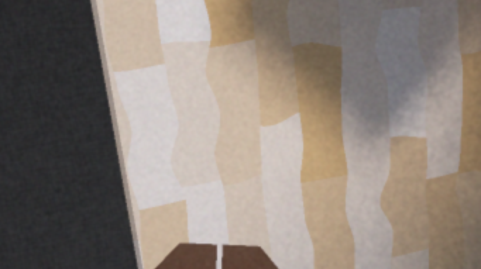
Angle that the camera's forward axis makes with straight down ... 24°
